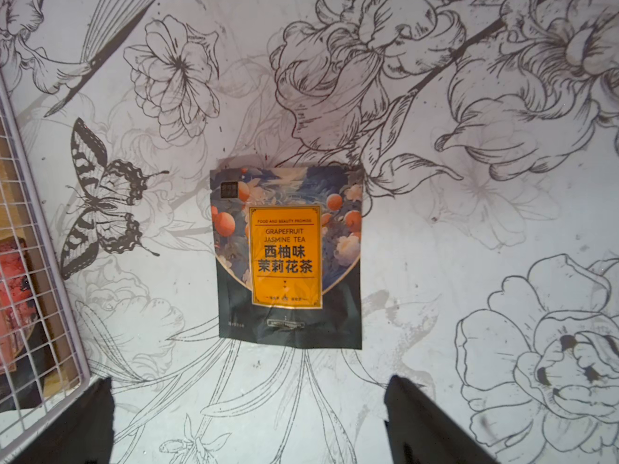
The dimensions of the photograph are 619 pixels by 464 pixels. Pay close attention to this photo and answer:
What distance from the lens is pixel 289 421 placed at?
0.596ft

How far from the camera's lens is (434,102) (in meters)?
0.166

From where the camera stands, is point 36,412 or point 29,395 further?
point 36,412

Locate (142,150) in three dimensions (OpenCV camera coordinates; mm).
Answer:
(-97, -44, 166)

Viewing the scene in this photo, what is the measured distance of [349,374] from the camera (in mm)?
179

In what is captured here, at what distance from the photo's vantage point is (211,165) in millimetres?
167

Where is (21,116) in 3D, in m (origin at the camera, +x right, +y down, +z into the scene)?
(-0.177, -0.067, 0.163)

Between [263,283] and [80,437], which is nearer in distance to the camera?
[80,437]

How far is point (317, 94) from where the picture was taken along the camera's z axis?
0.165 metres

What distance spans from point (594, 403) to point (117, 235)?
0.257 m

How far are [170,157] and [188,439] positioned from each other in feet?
0.515

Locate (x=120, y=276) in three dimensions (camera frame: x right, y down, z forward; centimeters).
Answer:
(-11.4, 2.5, 17.4)

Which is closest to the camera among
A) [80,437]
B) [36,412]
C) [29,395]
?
[80,437]

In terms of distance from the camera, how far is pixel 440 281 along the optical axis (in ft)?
0.575

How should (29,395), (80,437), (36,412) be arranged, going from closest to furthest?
(80,437) < (29,395) < (36,412)

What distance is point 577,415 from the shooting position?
182mm

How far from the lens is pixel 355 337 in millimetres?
176

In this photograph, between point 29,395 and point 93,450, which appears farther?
point 29,395

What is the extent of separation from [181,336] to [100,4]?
18.6cm

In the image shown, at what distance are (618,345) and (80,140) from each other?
294mm

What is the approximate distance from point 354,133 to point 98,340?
189 millimetres

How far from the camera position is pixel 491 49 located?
16.4 centimetres

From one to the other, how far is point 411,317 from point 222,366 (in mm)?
106
